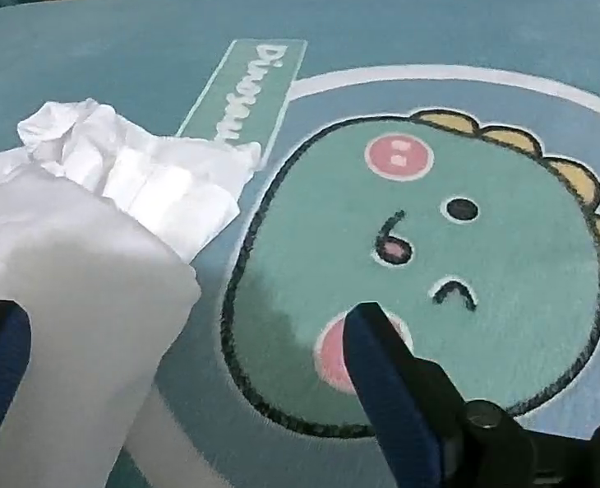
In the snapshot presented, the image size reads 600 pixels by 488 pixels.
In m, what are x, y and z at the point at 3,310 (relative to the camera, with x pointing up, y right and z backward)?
(-0.017, -0.066, -0.099)

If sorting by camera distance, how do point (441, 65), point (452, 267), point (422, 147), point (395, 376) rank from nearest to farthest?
1. point (395, 376)
2. point (452, 267)
3. point (422, 147)
4. point (441, 65)

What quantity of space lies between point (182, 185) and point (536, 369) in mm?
180

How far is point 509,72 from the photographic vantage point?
11.93 inches

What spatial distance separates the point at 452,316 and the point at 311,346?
0.058 meters

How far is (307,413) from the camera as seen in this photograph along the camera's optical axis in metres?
0.175

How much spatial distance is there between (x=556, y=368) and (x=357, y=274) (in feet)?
0.308

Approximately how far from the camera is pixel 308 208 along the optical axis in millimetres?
241

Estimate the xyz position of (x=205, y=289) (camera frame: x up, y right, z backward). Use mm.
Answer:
(-20, -40, -214)

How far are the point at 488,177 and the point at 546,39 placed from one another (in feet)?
0.556

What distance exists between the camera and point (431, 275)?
209 mm

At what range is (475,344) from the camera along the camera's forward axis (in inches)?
7.31

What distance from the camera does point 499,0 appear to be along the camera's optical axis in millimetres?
374

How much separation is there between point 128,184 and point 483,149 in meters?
0.186

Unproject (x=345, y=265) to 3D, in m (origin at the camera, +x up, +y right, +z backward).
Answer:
(-0.009, 0.020, -0.217)

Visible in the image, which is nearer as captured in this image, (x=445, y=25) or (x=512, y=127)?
(x=512, y=127)

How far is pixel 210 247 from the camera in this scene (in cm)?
23.0

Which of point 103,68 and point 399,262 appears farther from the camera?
point 103,68

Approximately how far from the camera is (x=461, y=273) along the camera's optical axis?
0.681 ft

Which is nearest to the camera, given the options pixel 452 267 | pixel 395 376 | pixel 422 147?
pixel 395 376

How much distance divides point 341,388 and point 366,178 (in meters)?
0.113

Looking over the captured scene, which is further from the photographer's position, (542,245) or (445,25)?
(445,25)

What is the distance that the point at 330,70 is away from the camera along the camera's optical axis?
0.323m
